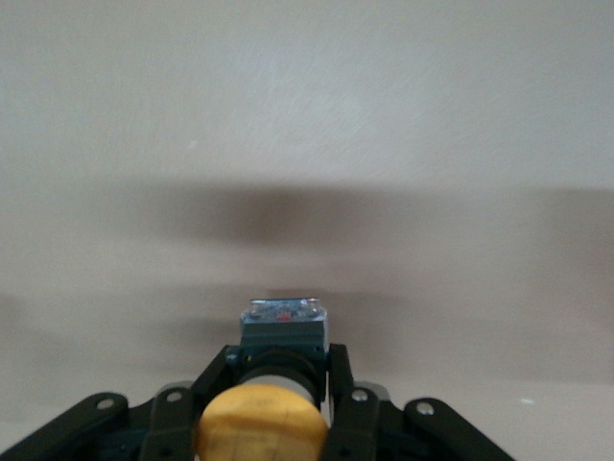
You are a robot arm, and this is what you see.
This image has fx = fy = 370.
Q: In the actual world, the spot at (60, 395) is how far from the spot at (327, 164)? Reply in plain English.
A: The distance of the spot at (60, 395) from the spot at (327, 164) is about 19.8 centimeters.
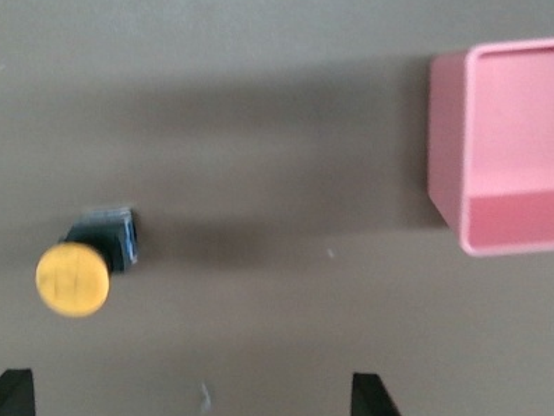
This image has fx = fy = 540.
Q: In the actual world, the spot at (112, 196) is how far from the spot at (405, 345)? Reply in plain English.
A: The distance of the spot at (112, 196) from the spot at (405, 345) is about 22.9 centimeters.
